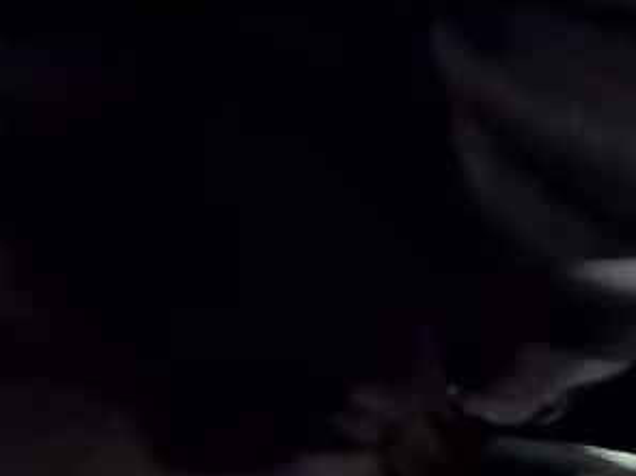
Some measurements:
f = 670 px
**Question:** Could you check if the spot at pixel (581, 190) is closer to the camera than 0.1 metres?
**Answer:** Yes.

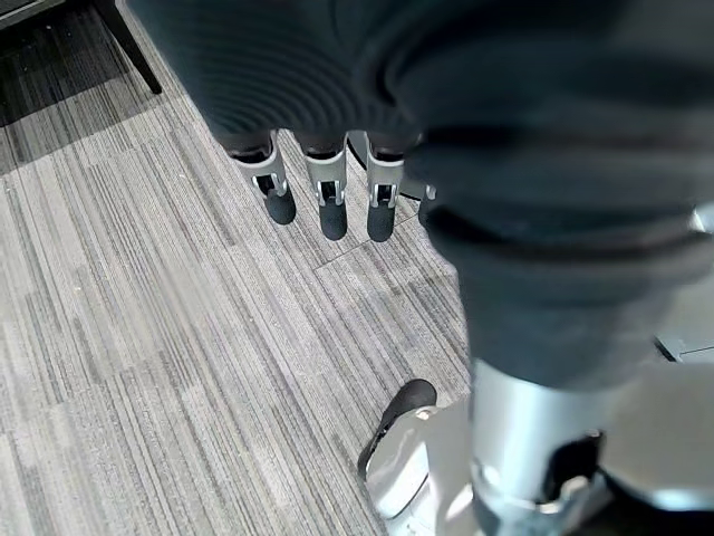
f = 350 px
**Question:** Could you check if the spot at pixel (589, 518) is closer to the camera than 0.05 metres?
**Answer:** No.

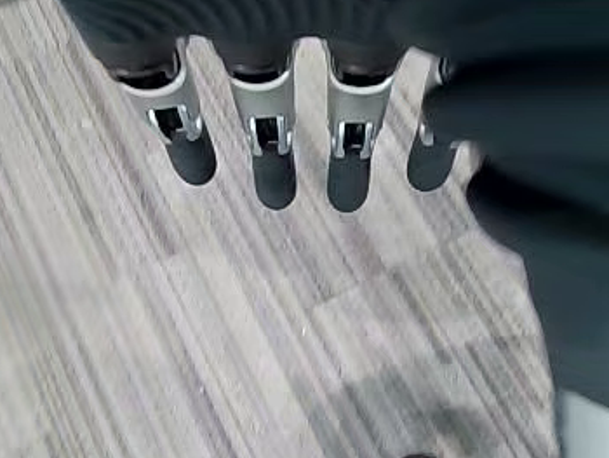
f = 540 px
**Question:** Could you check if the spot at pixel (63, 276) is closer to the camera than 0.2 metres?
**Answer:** No.

